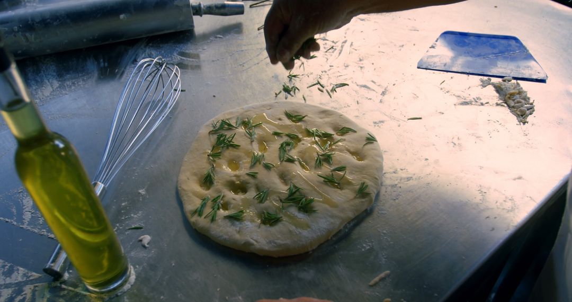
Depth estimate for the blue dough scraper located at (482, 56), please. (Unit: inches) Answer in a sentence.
In camera coordinates, the blue dough scraper located at (482, 56) has a depth of 32.3 inches.
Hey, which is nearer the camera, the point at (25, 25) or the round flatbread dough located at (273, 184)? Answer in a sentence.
The point at (25, 25) and the round flatbread dough located at (273, 184) differ in depth, and the closer of them is the round flatbread dough located at (273, 184).
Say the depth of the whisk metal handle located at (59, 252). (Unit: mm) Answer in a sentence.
The estimated depth of the whisk metal handle located at (59, 252) from the camera is 560 millimeters.
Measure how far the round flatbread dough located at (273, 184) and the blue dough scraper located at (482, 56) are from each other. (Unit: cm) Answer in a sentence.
The straight-line distance between the round flatbread dough located at (273, 184) and the blue dough scraper located at (482, 56) is 43.2 centimeters.
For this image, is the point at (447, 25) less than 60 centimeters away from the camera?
No
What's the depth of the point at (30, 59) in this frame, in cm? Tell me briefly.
The point at (30, 59) sits 84.6 centimeters from the camera.
